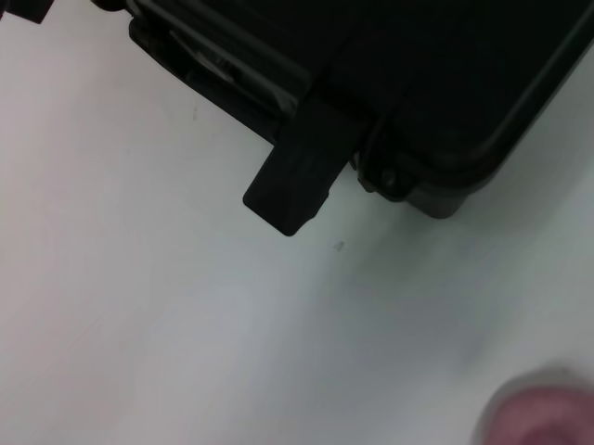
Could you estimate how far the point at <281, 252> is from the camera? roughly 31.5 centimeters
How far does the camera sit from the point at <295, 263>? roughly 31.2 centimeters
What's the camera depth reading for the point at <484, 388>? roughly 28.7 centimeters
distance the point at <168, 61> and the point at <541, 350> roughly 23.5 centimeters
